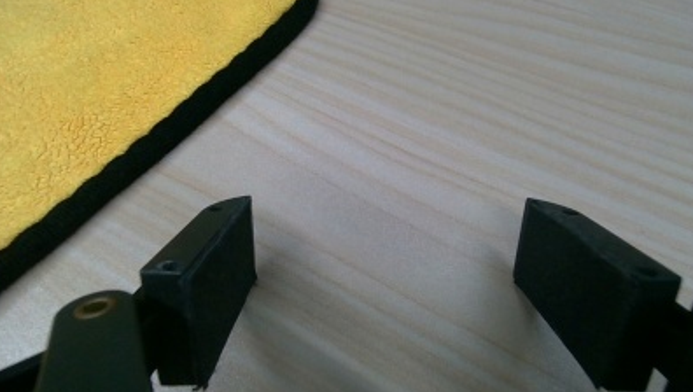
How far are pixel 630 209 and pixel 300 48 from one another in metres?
0.126

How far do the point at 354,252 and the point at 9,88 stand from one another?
0.141 metres

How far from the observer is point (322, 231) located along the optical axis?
11.1 cm

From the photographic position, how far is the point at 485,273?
0.104 m

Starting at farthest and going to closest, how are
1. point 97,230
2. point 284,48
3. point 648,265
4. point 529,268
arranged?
point 284,48 > point 97,230 > point 529,268 > point 648,265

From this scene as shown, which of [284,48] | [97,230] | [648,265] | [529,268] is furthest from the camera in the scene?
[284,48]

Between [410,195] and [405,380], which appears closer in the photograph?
[405,380]

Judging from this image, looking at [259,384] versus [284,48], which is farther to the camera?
[284,48]

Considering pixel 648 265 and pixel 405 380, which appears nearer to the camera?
pixel 648 265

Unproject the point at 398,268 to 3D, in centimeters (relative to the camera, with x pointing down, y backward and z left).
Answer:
(2.0, -10.5, -1.4)

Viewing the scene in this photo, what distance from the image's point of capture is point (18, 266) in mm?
106

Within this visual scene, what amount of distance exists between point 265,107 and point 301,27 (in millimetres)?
45

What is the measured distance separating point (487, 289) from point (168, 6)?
0.168 metres

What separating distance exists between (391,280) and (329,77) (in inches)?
3.11

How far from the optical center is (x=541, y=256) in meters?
0.079

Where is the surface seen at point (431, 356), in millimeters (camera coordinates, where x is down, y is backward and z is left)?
(40, -94, -21)

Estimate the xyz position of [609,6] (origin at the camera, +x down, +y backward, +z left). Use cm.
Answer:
(-8.1, -16.0, -11.2)

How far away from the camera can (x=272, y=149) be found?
12.5 centimetres

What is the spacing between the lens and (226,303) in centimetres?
7.1

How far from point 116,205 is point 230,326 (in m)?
0.067

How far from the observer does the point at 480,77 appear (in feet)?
0.461

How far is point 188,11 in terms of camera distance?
16.0 cm

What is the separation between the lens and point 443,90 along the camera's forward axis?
0.451 feet
